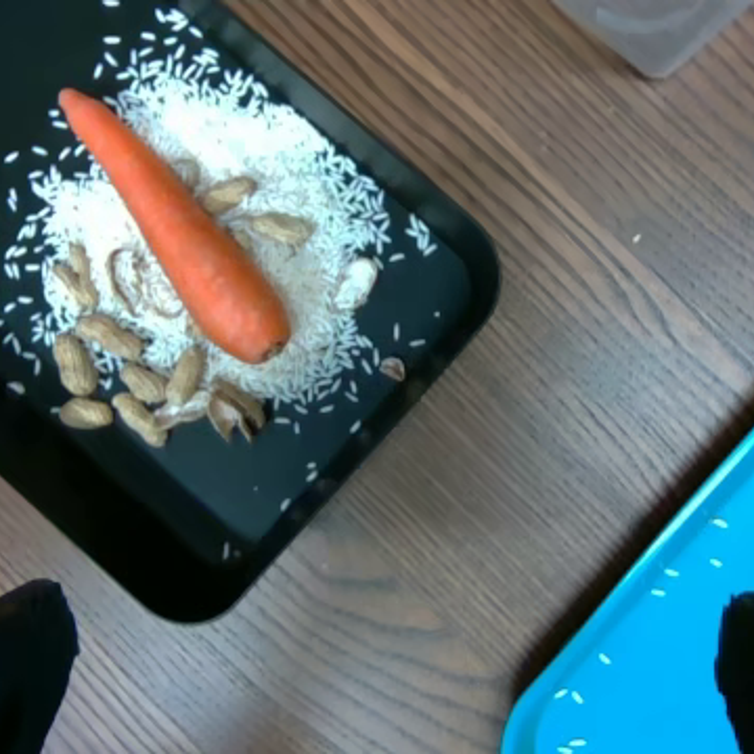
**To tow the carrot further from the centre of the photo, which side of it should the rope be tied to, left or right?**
left

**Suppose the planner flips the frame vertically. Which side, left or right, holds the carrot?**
left

